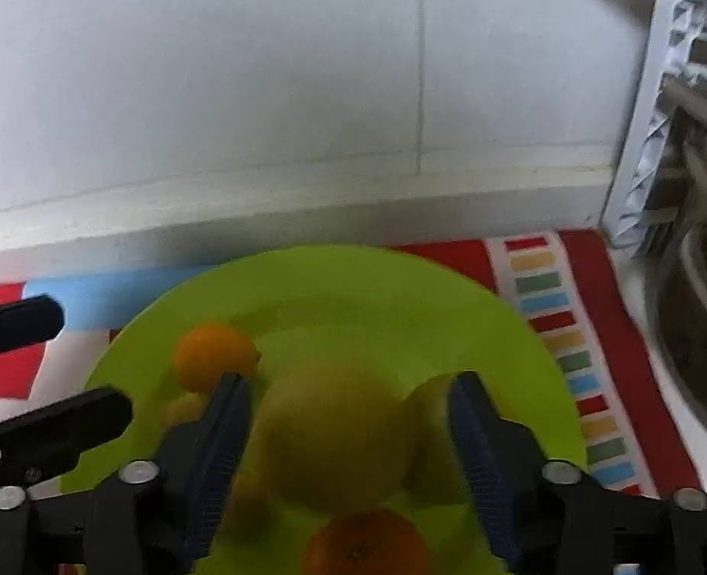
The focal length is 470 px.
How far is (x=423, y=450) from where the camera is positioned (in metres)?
0.148

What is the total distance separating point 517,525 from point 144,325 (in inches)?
8.06

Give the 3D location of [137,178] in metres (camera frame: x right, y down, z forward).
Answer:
(-0.122, -0.060, 0.239)

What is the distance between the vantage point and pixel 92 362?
0.229 m

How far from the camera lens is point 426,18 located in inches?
7.69

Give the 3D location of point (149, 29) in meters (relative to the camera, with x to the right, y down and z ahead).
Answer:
(-0.097, -0.120, 0.181)

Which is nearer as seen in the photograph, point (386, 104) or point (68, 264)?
point (386, 104)

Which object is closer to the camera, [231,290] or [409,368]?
[409,368]

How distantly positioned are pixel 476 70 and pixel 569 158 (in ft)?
0.286

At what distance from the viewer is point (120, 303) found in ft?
0.819

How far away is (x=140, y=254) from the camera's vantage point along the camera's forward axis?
0.829 ft

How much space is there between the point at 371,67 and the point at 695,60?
0.566 feet

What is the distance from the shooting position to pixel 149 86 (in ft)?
0.664

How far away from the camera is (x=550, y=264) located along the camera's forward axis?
24.6 cm

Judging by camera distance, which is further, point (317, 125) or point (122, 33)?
point (317, 125)

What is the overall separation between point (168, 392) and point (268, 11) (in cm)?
18.4

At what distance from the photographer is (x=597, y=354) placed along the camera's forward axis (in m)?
0.215
